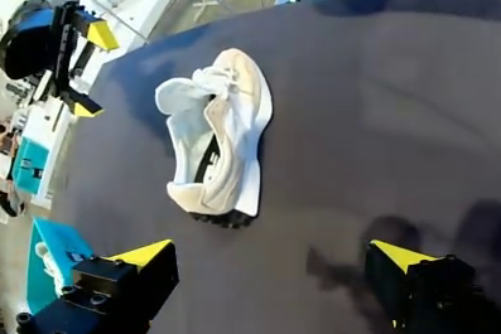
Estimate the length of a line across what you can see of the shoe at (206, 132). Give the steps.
Real size ≈ 13.3 cm
Edges: (169, 132), (261, 132)
Apparent size = 261 − 169 = 92 px
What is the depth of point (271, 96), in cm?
43.0
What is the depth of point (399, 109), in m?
0.324
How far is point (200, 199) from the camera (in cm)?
30.1
